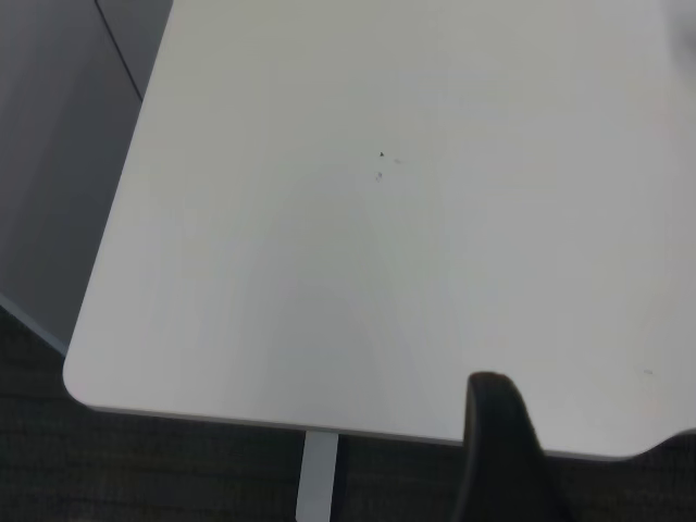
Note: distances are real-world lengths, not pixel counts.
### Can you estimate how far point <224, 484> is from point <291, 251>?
approximately 93.0 centimeters

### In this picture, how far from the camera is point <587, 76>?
approximately 59.5 centimeters

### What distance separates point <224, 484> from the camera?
approximately 131.9 centimeters

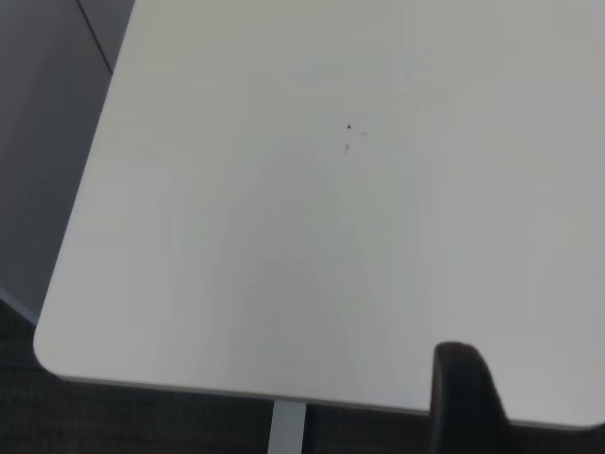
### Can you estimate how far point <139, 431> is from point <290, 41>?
approximately 99.0 centimeters

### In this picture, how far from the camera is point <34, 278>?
approximately 111.9 centimeters

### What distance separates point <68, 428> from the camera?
approximately 135.8 centimeters

